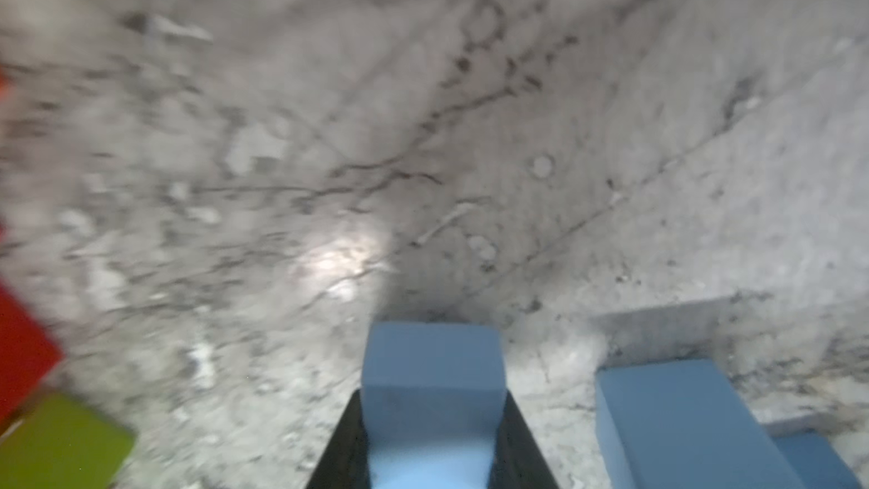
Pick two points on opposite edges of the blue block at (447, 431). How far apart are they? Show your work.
Actual span ≈ 2.7 cm
Edge pixels: (365, 428), (496, 433)
Span in pixels = √((496 − 365)² + (433 − 428)²) = 131 px
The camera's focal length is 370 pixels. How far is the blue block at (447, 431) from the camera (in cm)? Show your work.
Distance = focal length × actual span ÷ span in pixels = 370 × 2.7 ÷ 131 = 7.6 cm
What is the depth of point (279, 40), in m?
0.070
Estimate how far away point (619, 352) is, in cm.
9.8
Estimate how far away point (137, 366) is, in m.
0.111
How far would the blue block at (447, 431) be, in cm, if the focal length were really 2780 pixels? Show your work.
Distance = focal length × actual span ÷ span in pixels = 2780 × 2.7 ÷ 131 = 57.3 cm
